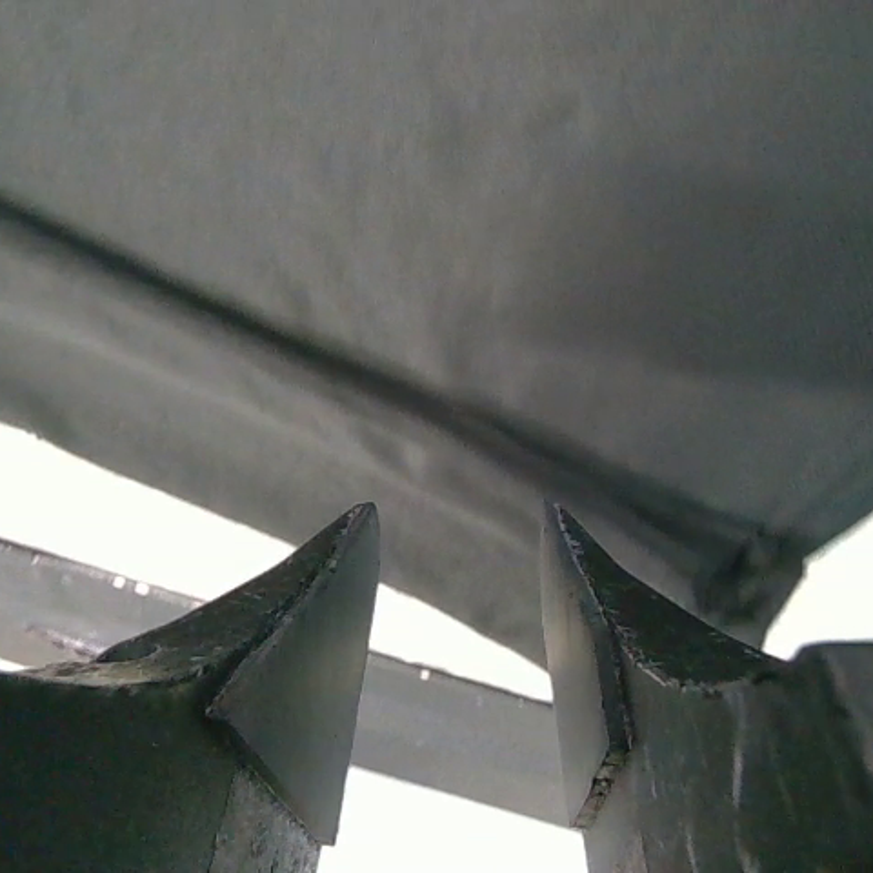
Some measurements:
the black fabric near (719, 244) along-axis offset from the jaw tips: 5.0 cm
the black fabric left or right of hand: Right
